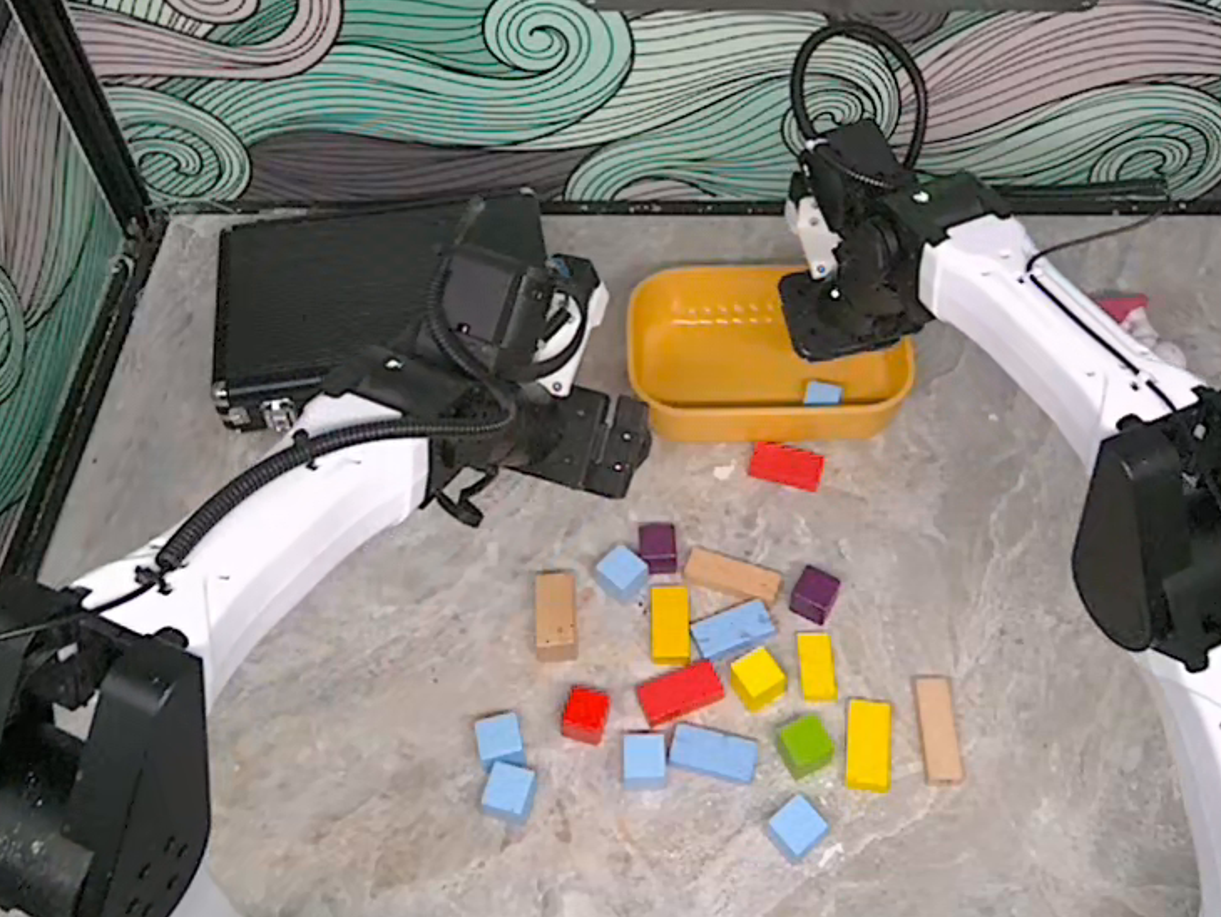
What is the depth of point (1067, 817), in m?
0.852
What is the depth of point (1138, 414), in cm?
61.5
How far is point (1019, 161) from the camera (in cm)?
124.1
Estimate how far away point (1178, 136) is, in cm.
122.4
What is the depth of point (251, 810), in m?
0.858
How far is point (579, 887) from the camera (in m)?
0.825
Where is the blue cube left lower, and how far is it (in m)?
(509, 790), 0.840 m
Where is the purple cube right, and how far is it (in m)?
(815, 591), 0.947 m
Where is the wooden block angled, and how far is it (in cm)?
(703, 566), 97.6 cm
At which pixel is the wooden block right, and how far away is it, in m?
(940, 713), 0.891 m
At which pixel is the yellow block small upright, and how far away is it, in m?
(817, 653), 0.924 m
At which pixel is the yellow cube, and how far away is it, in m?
(761, 681), 0.896 m
